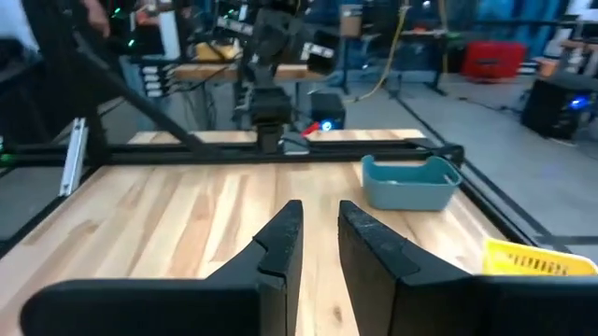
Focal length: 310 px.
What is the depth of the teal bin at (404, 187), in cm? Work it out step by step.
Physical size ~ 14.8 cm
Edges: (364, 182), (459, 184)
Size in the image = sqrt((459 - 364)**2 + (184 - 182)**2) = 95 px
Depth = focal length * physical size / size in the image = 310 * 14.8 / 95 = 48.3 cm
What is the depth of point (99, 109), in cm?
60.7
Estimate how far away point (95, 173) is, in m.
0.66
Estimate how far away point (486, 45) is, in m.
4.42
